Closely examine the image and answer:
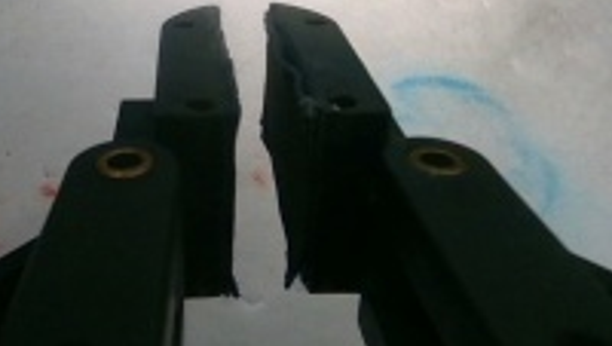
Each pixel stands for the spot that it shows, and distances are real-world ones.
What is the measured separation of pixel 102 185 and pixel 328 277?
3.5 cm

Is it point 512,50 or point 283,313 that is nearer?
point 283,313

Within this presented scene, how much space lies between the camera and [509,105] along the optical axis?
0.19 meters

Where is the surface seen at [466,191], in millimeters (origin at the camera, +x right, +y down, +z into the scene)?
(17, 2, 77)

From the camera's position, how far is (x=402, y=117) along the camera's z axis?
17.4cm

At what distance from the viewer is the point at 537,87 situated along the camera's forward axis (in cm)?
19.3

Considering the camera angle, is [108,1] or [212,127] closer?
[212,127]

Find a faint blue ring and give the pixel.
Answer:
[475,120]

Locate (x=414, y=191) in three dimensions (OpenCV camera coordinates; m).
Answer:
(0.012, 0.002, 0.076)

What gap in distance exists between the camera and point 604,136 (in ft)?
0.61

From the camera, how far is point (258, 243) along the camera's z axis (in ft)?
0.47

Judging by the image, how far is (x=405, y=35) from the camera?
0.642ft

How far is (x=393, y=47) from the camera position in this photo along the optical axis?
0.19m

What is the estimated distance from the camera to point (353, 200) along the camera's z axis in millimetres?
86

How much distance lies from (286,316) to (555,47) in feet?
0.41

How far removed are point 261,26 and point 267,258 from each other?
7.4cm

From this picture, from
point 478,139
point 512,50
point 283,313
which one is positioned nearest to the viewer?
point 283,313

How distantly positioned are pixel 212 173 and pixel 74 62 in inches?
3.79
